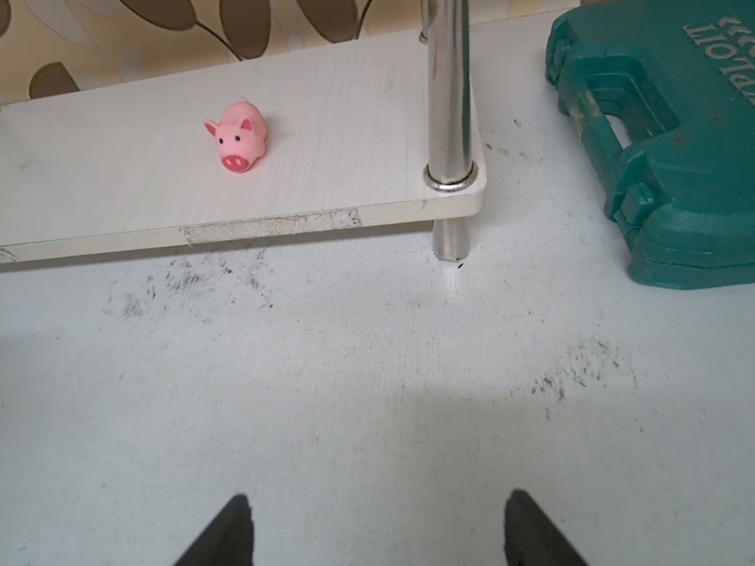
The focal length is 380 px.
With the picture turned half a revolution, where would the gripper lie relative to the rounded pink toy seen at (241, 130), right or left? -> left
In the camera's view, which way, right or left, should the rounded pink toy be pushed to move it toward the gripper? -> right
